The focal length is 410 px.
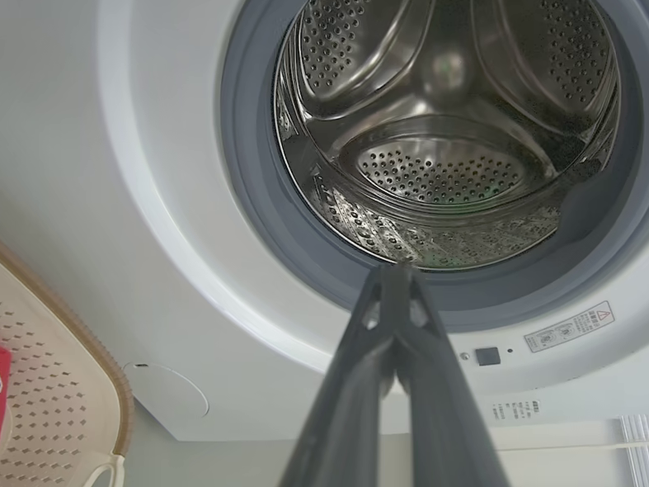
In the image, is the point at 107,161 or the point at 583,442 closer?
the point at 107,161

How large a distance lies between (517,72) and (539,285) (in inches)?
15.43

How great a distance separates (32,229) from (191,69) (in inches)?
9.43

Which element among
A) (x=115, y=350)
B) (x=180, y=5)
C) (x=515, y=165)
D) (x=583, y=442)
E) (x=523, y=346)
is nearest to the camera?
(x=180, y=5)

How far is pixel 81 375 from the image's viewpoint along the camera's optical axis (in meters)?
0.425

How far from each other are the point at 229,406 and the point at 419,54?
55.2cm

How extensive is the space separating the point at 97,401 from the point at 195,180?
0.786 feet

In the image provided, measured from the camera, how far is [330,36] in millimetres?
643

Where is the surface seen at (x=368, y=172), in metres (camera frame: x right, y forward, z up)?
(0.079, 0.740, 0.128)

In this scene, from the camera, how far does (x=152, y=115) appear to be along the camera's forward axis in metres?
0.350

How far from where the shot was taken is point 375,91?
0.650 m

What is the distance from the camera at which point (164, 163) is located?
372 millimetres

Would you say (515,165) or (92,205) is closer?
(92,205)

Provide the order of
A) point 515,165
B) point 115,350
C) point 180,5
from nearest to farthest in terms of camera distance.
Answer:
point 180,5 < point 115,350 < point 515,165

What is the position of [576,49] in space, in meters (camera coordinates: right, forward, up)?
(0.350, 0.522, 0.276)

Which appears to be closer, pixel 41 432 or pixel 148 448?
pixel 41 432

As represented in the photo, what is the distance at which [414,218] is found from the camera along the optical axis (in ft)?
2.440

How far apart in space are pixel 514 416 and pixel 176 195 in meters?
0.395

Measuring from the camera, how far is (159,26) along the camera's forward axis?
1.014 feet

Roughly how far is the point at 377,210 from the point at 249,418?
39.9cm

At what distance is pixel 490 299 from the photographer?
0.362 m

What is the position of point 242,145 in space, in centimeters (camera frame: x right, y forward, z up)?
(-6.3, 34.1, 7.7)

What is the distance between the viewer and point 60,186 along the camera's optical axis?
39.3 cm
